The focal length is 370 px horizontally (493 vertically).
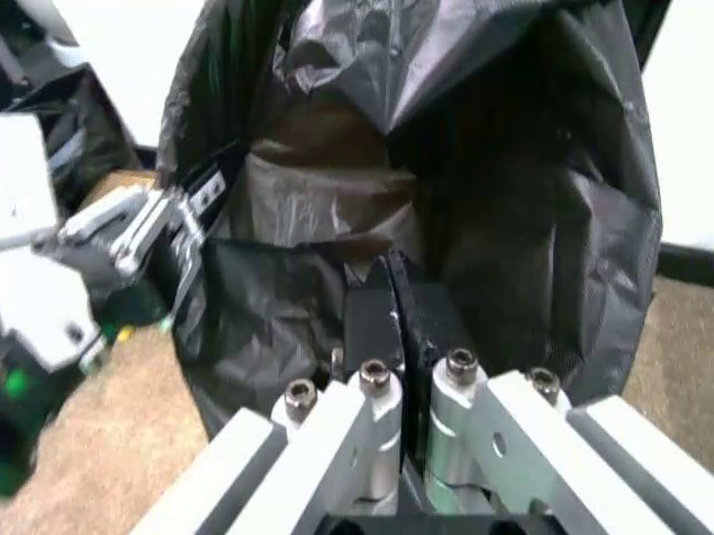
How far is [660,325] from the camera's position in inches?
21.17

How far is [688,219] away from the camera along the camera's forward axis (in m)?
0.50

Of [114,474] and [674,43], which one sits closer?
[674,43]

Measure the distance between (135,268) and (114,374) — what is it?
0.54m

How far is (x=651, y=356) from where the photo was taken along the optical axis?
0.52 meters

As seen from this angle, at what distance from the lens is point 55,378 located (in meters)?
0.17

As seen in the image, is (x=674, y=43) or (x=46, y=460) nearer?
(x=674, y=43)

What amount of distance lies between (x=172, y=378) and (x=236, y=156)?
467 millimetres

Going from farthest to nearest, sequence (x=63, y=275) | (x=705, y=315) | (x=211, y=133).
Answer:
(x=705, y=315) → (x=211, y=133) → (x=63, y=275)

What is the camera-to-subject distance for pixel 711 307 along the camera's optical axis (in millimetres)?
538

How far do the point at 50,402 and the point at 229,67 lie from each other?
0.554 ft

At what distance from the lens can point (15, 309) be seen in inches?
6.58

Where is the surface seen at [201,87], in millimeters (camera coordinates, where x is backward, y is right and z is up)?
(-225, -97, 84)

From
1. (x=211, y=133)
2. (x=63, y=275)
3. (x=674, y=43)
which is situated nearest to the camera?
(x=63, y=275)

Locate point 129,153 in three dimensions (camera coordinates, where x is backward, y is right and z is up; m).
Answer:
(-0.821, -0.519, 0.195)

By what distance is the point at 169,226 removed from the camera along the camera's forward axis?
224 millimetres

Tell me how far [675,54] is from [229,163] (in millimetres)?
465

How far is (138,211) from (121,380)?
516 millimetres

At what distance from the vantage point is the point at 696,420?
1.552 ft

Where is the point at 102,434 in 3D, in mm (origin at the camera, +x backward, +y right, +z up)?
(-586, -418, -206)

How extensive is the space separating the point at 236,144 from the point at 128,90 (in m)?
0.67

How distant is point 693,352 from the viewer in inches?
20.26

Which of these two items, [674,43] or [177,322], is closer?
[177,322]
